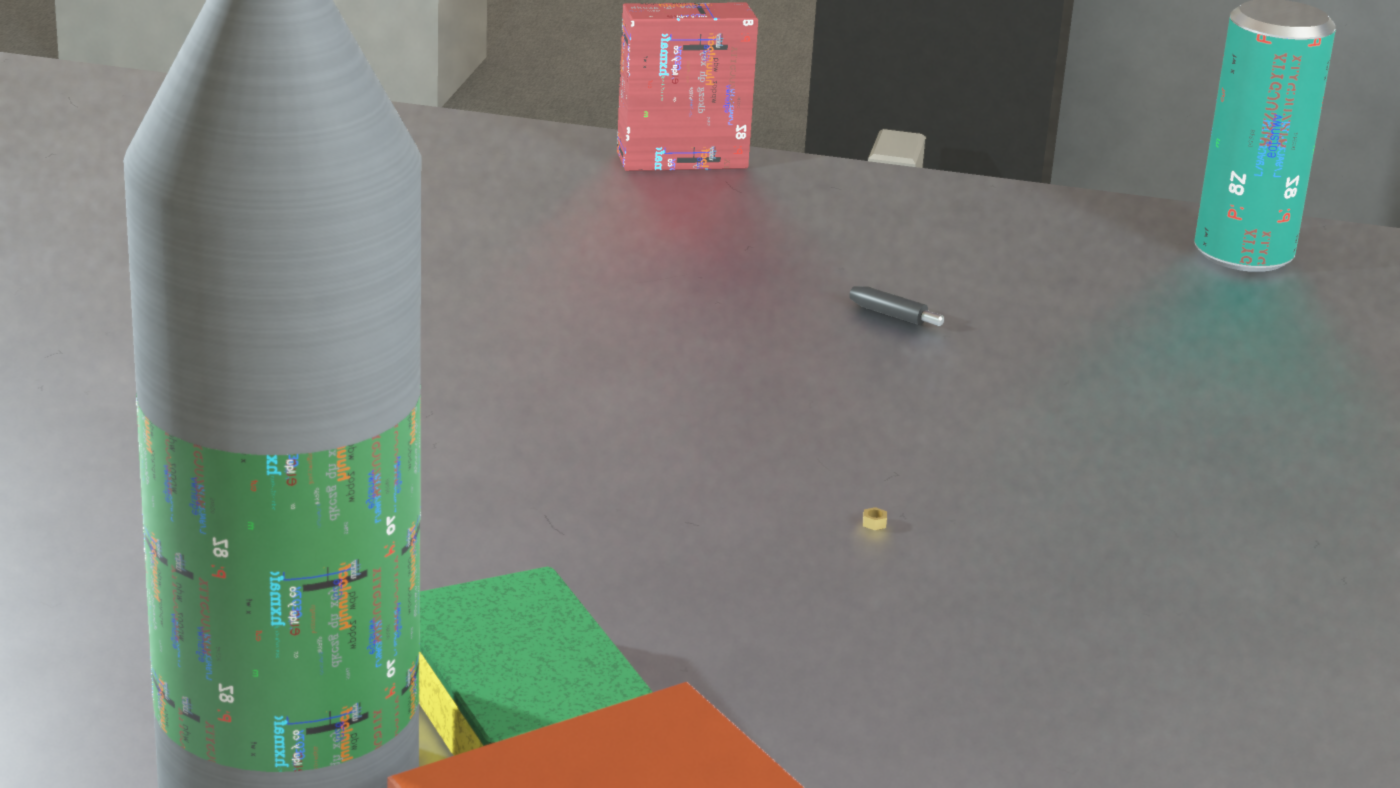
In this photo, of the sponge @ (x=514, y=659) and the plug @ (x=894, y=305), the one closer to the camera is the sponge.
The distance of the box @ (x=686, y=86) from the sponge @ (x=514, y=659) is about 0.55 metres.
Relative to the camera, the box @ (x=686, y=86) sits at a depth of 1.35 metres.
In the real scene, the plug @ (x=894, y=305) and the can @ (x=1264, y=134) are separated by 0.22 metres, point to point.
The depth of the can @ (x=1264, y=134) is 1.25 metres.
Of point (x=688, y=143) and point (x=143, y=615), the camera is closer to point (x=143, y=615).
Point (x=136, y=520) appears at a camera distance of 1.00 metres.
